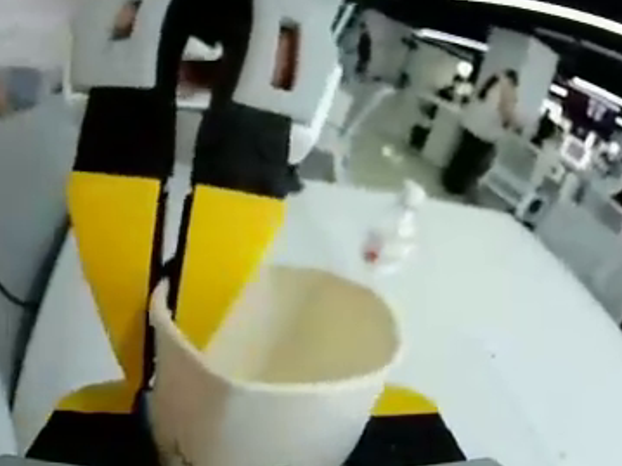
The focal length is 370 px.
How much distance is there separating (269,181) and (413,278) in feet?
1.814

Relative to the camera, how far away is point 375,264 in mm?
454

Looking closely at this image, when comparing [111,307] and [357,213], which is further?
[357,213]

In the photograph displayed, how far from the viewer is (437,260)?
67.8 centimetres

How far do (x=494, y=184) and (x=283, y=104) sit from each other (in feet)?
10.279

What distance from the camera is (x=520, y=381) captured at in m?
0.450

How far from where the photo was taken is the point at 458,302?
1.893 feet

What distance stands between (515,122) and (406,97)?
152.8 cm

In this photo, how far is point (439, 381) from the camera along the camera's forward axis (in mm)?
414

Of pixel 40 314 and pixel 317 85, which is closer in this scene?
pixel 317 85

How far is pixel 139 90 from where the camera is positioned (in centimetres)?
7.4

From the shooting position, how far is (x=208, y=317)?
0.075 metres

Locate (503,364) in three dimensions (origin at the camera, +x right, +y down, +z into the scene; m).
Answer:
(0.297, 0.194, 0.473)

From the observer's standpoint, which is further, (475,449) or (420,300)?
(420,300)

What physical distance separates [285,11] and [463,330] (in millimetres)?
535

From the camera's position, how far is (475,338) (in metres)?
0.508

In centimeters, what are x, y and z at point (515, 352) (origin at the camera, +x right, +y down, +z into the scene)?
(33.9, 19.0, 50.6)

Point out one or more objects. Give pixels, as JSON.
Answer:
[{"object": "small clear bottle", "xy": [401, 227]}]
